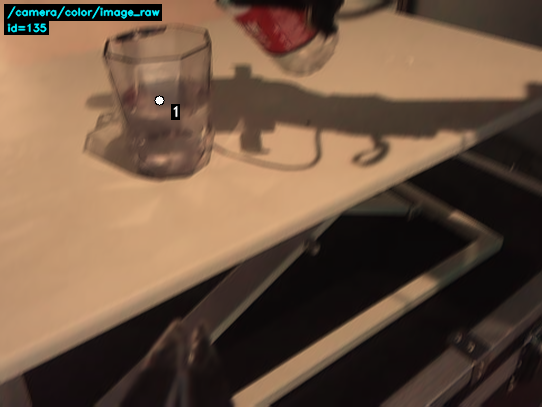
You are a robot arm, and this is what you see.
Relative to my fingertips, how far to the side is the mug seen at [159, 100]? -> left 2.0 inches
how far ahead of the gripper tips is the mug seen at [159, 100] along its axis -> 10.7 inches
